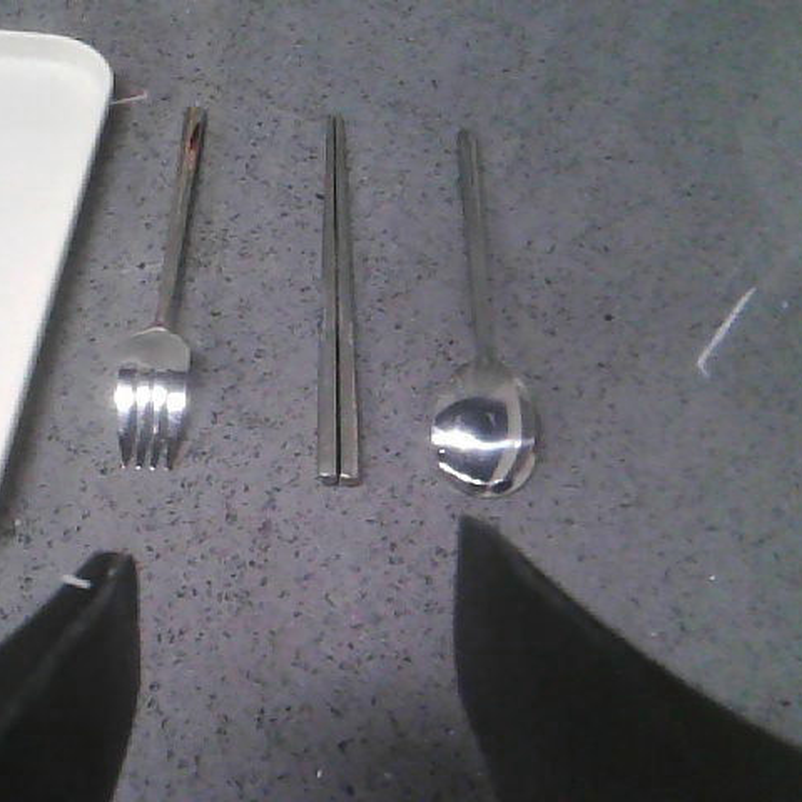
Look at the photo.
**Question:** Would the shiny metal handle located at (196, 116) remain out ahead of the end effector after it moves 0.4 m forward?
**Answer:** no

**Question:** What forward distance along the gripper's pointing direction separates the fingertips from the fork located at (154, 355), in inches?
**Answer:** 7.2 in

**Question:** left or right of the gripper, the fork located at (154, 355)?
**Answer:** left

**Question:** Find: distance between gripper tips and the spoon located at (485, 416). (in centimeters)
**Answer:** 18.8 cm

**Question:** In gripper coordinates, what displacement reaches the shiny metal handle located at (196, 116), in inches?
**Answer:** 1.8 in to the left, then 2.1 in up, then 11.6 in forward

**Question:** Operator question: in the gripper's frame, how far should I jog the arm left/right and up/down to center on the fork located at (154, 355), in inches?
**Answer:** 2.0 in to the left, then 1.0 in down

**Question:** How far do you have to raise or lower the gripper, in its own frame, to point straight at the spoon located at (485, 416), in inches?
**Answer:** 1.7 in down

